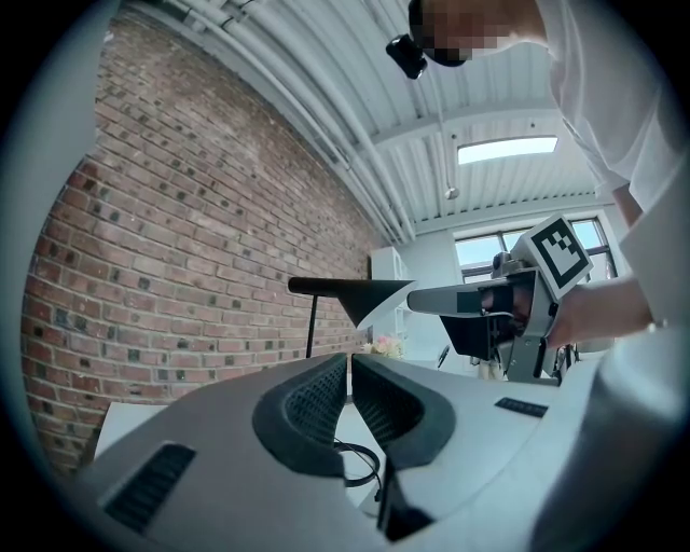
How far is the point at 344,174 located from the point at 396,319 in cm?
158.6

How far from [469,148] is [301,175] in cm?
151.9

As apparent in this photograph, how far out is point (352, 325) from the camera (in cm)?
137.8

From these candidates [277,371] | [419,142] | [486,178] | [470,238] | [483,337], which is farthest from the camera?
[470,238]

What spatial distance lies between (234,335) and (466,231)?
3.379m

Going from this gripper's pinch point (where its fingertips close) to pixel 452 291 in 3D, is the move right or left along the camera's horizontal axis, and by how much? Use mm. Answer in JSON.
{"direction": "right", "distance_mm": 96}

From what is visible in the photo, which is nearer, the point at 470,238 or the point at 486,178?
the point at 486,178

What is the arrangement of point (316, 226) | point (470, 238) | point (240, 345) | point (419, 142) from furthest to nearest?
point (470, 238) > point (419, 142) > point (316, 226) > point (240, 345)

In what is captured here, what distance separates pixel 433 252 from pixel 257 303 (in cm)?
277.9

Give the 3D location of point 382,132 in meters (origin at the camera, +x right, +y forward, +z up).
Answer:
(0.369, 1.366, 1.494)

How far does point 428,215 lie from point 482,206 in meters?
1.006

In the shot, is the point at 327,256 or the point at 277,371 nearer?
the point at 277,371

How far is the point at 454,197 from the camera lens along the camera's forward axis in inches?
64.77

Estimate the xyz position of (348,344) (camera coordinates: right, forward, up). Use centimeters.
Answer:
(1.5, 129.0, -58.5)

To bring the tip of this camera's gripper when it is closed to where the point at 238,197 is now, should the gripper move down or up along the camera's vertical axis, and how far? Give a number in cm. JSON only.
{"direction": "up", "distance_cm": 41.8}

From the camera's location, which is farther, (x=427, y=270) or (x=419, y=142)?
(x=427, y=270)

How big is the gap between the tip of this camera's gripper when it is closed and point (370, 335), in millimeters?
1687

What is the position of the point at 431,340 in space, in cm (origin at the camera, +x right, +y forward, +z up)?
(130.1, 223.5, -101.4)

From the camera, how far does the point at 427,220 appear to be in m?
2.776

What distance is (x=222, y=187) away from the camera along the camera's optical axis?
57.6 centimetres

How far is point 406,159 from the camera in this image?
5.484 feet

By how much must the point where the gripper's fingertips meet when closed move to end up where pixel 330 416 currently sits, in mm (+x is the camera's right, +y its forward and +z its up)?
(-18, -29, -34)

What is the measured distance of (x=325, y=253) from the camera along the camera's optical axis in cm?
120.1

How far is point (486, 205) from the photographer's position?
220.7cm

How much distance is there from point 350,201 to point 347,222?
344 mm

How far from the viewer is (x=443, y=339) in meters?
2.157

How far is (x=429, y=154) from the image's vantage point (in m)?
1.576
